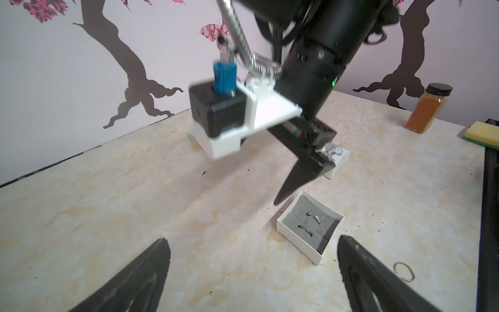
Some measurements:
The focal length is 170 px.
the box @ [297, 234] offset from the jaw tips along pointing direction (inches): 4.6
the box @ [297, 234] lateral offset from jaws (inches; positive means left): -2.7
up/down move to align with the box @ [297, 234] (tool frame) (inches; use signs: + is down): 5.4
